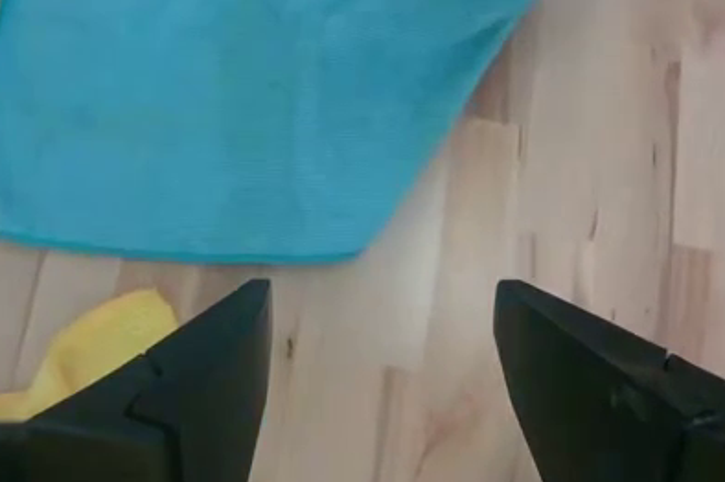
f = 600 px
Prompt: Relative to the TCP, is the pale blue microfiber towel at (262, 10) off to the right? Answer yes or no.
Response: no

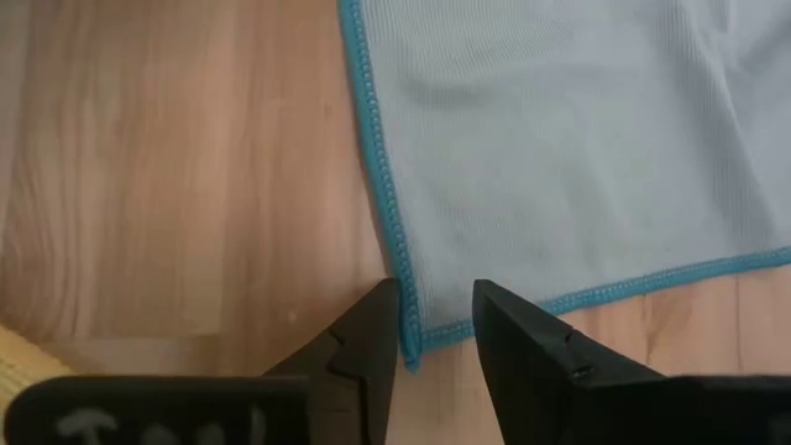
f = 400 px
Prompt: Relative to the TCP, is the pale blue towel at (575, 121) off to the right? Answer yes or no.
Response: yes

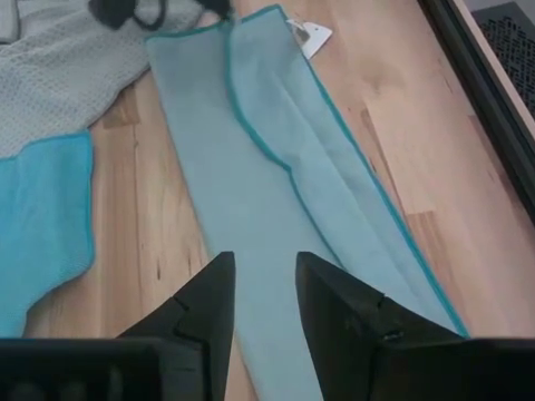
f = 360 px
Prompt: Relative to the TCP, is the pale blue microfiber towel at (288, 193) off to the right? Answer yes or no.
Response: yes

